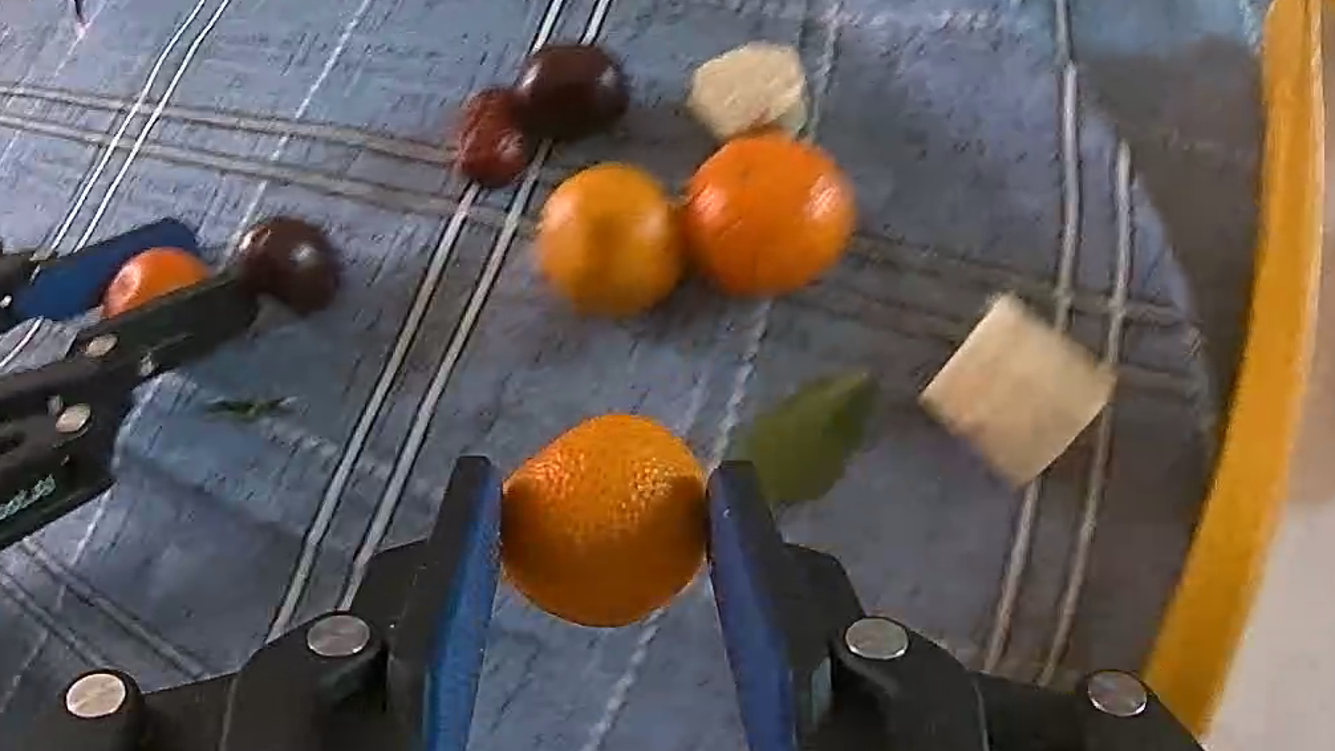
(1) If the image is rotated 180 degrees, which side of the dark fruit at pixel (575, 93) does the pale cylinder-like chunk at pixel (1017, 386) end up on: left or right?
Solution: left
(2) If the picture were mirrored vertically, on which side of the dark fruit at pixel (575, 93) would the pale cylinder-like chunk show up, right or left?
Solution: right
